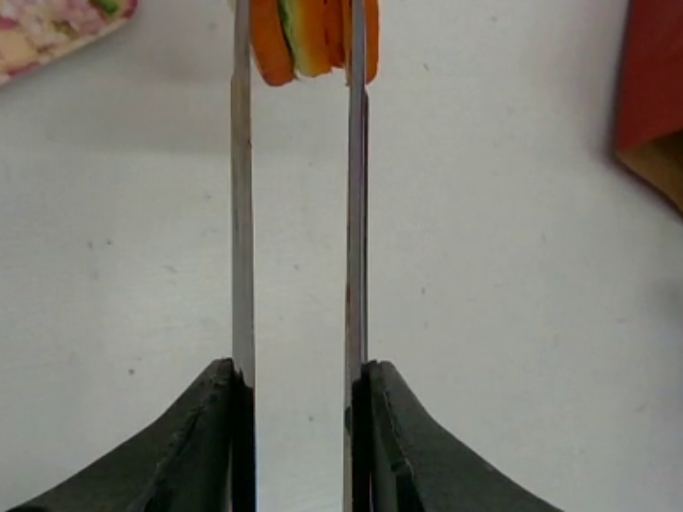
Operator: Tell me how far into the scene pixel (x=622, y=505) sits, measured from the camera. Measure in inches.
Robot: 16.7 in
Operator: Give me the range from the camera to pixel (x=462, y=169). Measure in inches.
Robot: 16.3 in
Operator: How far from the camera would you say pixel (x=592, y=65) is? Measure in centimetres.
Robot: 48.7 cm
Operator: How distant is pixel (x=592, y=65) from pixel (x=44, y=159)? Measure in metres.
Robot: 0.373 m
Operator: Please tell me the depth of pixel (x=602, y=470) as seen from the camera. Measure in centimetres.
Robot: 42.3 cm
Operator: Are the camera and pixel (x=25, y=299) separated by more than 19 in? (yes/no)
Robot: No
